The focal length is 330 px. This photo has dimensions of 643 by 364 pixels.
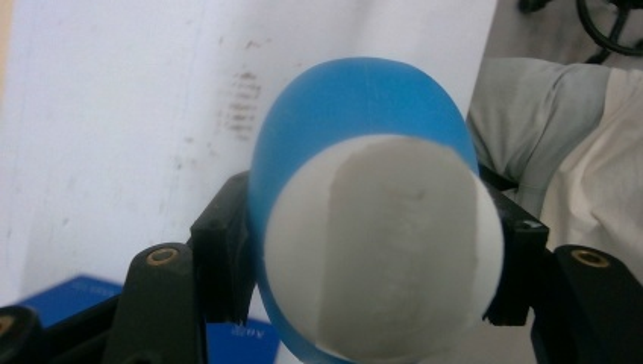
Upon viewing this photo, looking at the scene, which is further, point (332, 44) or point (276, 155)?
point (332, 44)

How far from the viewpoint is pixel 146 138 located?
1.195 feet

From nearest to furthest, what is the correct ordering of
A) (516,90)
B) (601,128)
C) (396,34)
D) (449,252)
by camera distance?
(449,252) → (396,34) → (601,128) → (516,90)

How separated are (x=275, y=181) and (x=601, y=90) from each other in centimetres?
53.2

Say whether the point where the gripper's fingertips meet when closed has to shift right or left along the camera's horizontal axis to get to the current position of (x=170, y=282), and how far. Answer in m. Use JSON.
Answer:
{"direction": "left", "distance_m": 0.039}

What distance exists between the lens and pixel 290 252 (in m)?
0.065

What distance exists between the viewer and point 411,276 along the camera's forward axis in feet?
0.213

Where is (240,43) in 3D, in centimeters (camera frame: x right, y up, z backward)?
(-8.8, 14.9, -35.2)

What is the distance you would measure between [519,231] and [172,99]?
14.50 inches

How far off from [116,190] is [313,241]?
1.257 feet

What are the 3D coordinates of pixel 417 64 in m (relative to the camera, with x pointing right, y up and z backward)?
(0.102, 0.126, -0.350)

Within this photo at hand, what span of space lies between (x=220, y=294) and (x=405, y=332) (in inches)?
1.64

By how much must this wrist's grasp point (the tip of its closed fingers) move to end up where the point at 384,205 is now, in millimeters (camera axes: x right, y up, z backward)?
(3, 3, 50)

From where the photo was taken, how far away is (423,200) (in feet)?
0.211

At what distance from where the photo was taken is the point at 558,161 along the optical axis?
17.80 inches

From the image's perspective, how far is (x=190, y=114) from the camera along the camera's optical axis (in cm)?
36.1

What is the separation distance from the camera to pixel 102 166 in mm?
368

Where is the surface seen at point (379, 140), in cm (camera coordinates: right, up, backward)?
(1.1, 0.8, -6.4)

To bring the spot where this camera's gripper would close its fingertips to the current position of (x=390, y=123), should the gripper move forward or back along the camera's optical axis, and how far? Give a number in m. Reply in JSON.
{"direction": "back", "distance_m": 0.043}

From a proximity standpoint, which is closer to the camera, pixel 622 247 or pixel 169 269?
pixel 169 269

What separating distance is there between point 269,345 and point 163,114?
10.76 inches

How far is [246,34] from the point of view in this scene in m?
0.351

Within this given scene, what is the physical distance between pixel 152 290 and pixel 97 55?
39.7 centimetres

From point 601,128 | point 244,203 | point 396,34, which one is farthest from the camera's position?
point 601,128

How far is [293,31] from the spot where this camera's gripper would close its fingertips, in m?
0.293

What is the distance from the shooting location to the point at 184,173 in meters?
0.366

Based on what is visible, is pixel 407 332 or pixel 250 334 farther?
pixel 250 334
